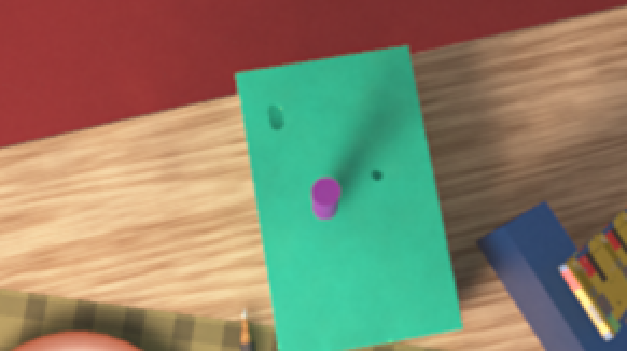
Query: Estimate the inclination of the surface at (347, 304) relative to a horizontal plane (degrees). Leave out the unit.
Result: 0
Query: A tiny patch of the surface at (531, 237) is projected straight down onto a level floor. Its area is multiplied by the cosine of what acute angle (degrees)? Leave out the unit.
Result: 0
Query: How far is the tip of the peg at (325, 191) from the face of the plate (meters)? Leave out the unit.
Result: 0.07
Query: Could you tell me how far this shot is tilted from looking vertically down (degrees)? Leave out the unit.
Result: 9
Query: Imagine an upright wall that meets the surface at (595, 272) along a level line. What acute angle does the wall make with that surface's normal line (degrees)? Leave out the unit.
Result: 52
